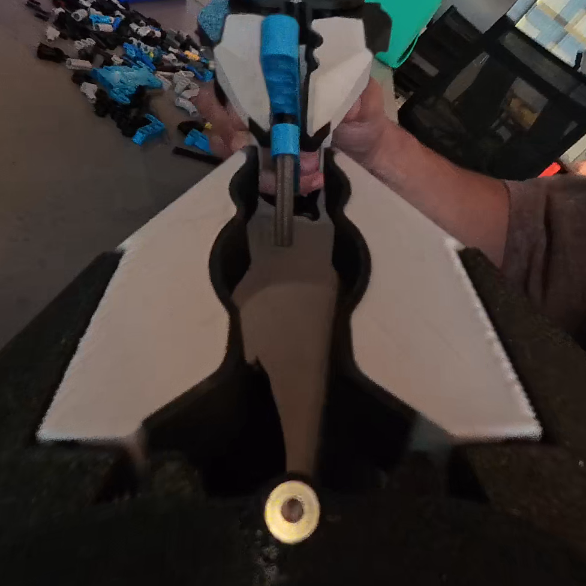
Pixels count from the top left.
What's the 3D distance pixel 176,577 to pixel 459,510? Reply in plain English. -> The Euclidean distance from pixel 176,577 to pixel 459,510 measures 3.0 cm.
In this image, which is closer: pixel 176,577 or pixel 359,158? Reply in plain English. -> Looking at pixel 176,577 and pixel 359,158, the camera sits closer to pixel 176,577.
Given pixel 459,510 and pixel 252,451, return the one farther from the camera. Reply in plain English. -> Between pixel 459,510 and pixel 252,451, the more distant from the lens is pixel 252,451.
hey which is further back, pixel 14,322 or pixel 165,104
Reply in plain English. -> Of pixel 14,322 and pixel 165,104, the one sitting further away is pixel 165,104.
What distance is pixel 240,63 from the camera at? Reply in plain English. -> Measured from the camera, pixel 240,63 is 17.0 cm away.
Kindly provide the distance between pixel 165,104 and pixel 14,322. Reply in plain English. -> The direct distance between pixel 165,104 and pixel 14,322 works out to 23.9 cm.
